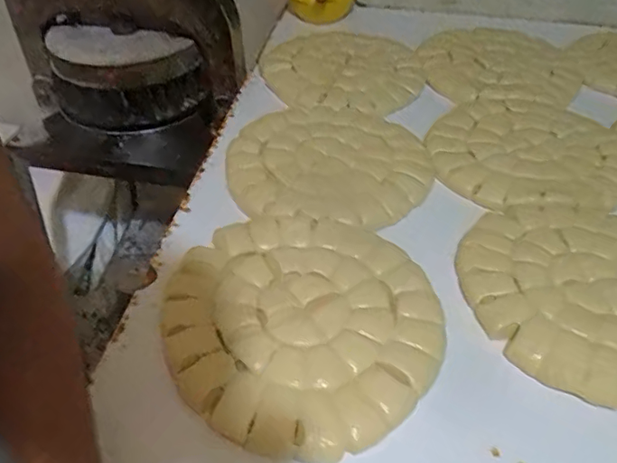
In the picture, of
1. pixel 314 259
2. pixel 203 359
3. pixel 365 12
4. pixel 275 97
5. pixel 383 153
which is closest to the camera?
pixel 203 359

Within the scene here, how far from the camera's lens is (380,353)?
594mm

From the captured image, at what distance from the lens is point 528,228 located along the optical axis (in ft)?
2.391

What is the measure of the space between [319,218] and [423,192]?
0.578 feet

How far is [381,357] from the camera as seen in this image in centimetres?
59.1

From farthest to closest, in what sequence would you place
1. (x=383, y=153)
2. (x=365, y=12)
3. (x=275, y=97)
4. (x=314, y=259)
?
1. (x=365, y=12)
2. (x=275, y=97)
3. (x=383, y=153)
4. (x=314, y=259)

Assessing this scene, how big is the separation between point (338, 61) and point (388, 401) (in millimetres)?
733

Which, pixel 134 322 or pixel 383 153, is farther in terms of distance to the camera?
pixel 383 153

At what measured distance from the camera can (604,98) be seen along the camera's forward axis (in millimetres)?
1047

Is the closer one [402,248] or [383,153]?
[402,248]

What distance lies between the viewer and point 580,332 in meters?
0.614

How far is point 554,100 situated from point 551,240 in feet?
1.434

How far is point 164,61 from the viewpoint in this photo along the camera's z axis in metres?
0.973

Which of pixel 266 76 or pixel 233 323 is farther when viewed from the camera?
pixel 266 76

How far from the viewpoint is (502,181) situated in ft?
2.685

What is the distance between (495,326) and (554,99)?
1.989ft

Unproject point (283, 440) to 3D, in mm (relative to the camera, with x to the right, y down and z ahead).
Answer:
(-25, 207, 522)

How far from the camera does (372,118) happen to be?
939 millimetres

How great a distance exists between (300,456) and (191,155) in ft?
2.134

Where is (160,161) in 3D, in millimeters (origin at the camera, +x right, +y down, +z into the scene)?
(-284, -134, 1014)

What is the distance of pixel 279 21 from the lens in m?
1.301

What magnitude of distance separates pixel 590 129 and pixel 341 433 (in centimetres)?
73.5

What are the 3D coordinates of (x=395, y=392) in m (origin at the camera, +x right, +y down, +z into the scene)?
(0.092, 0.171, 0.562)
